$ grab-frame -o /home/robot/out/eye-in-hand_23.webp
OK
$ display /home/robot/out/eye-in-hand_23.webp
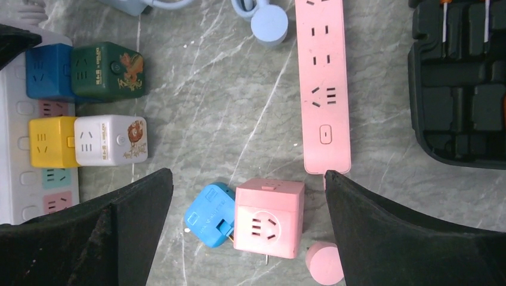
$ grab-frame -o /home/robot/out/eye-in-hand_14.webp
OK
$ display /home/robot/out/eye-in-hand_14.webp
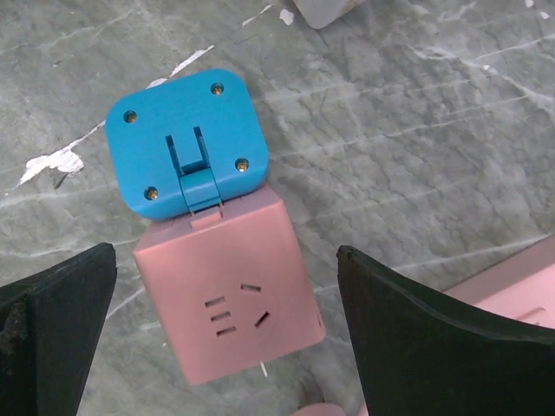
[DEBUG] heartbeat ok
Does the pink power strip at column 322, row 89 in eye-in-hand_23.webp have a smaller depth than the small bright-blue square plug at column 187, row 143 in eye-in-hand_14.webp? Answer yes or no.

no

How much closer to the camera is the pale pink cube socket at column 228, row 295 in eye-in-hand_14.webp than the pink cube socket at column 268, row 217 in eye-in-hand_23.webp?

3.6 in

